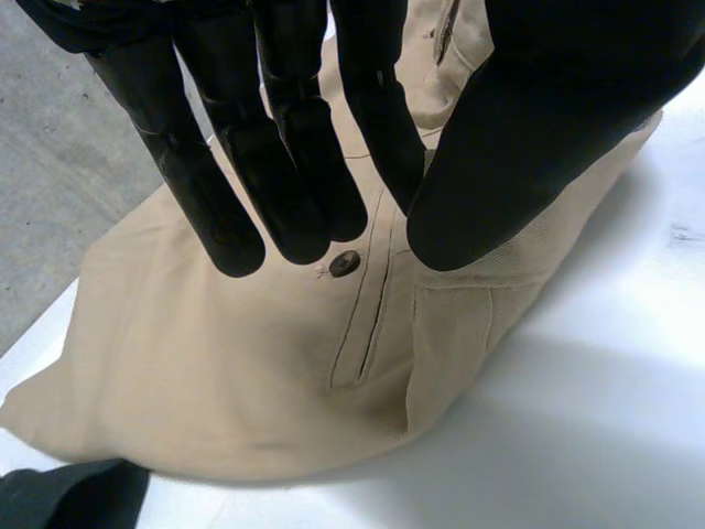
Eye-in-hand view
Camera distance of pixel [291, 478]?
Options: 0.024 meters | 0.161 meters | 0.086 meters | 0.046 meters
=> 0.161 meters
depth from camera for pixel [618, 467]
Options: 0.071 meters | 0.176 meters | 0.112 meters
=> 0.112 meters
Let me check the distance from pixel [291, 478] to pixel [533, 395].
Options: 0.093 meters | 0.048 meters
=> 0.093 meters
